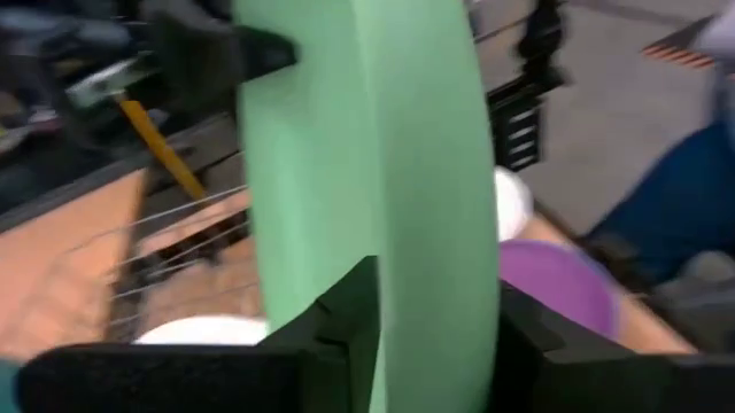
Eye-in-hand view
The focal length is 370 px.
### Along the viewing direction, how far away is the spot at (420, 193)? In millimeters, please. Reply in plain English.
The estimated depth of the spot at (420, 193) from the camera is 65 mm.

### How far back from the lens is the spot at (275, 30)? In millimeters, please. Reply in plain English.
Looking through the camera, the spot at (275, 30) is about 203 mm away.

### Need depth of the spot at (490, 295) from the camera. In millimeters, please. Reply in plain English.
From where the picture was taken, the spot at (490, 295) is about 69 mm away.

